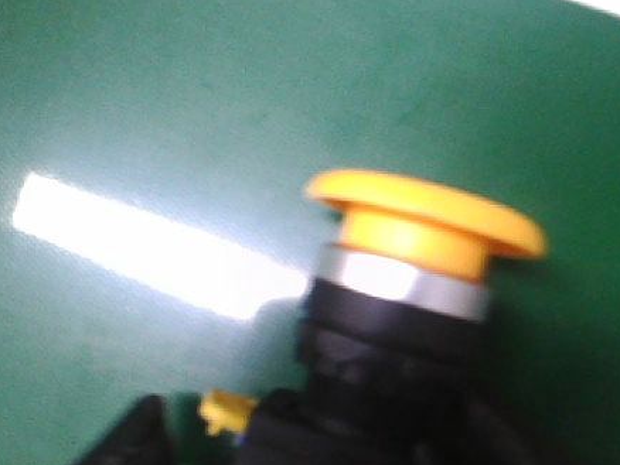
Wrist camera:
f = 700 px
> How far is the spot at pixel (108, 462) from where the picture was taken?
3.5 inches
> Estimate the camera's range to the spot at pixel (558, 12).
5.4 inches
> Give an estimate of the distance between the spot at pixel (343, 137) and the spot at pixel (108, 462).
2.9 inches
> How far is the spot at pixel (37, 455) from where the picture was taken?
5.2 inches
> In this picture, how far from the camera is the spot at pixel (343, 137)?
5.4 inches
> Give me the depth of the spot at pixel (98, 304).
5.3 inches
